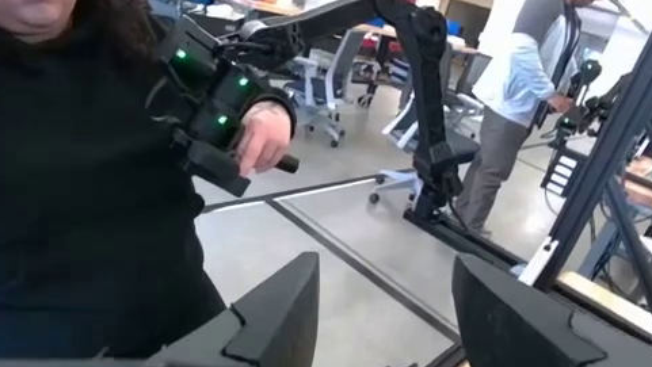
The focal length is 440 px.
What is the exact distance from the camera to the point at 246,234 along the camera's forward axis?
7.509 feet

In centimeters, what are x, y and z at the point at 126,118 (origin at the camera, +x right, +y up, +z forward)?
(-22.2, 7.2, 50.5)

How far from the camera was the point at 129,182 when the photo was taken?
51.9 centimetres

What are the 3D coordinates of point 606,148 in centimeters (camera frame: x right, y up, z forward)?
(40.9, 5.1, 61.7)

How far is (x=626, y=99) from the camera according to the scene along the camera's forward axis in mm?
593

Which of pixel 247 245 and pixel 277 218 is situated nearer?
pixel 247 245

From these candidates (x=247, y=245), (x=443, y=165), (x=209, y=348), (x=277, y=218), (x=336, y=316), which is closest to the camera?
(x=209, y=348)

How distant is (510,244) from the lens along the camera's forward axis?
270.2cm

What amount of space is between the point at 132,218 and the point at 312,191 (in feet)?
7.987

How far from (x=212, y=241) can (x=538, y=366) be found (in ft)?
7.218

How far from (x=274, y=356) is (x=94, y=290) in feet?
1.732

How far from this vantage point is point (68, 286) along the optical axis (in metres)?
0.497

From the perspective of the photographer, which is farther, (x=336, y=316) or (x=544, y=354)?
(x=336, y=316)

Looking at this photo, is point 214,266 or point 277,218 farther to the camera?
point 277,218

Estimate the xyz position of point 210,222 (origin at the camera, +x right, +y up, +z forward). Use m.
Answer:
(-0.597, -0.206, 2.328)

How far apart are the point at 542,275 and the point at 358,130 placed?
3.943 m

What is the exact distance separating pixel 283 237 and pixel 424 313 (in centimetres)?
82.2

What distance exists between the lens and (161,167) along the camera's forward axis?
54.8 centimetres

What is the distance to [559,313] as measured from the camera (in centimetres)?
7.1

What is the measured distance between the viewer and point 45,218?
46.7cm

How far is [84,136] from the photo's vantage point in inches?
18.82

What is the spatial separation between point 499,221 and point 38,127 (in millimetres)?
2973

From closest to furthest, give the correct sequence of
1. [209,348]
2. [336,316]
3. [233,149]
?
[209,348]
[233,149]
[336,316]
